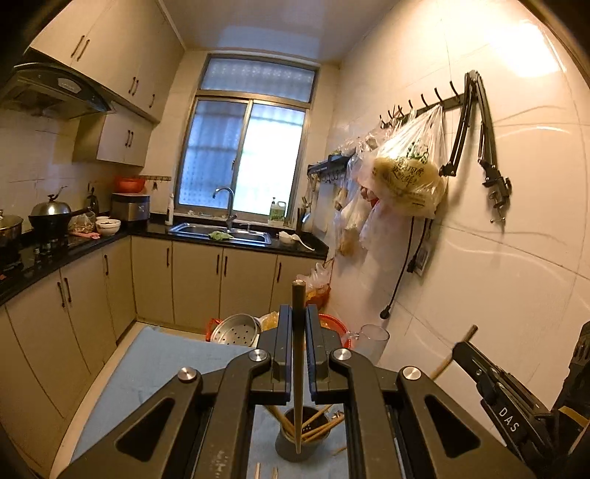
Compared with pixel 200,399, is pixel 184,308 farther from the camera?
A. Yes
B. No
A

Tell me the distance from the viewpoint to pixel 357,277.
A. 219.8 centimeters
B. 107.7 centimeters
B

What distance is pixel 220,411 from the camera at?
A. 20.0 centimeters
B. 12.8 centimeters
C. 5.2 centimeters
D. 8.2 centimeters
C

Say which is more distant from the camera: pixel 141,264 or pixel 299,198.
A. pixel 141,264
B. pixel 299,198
B

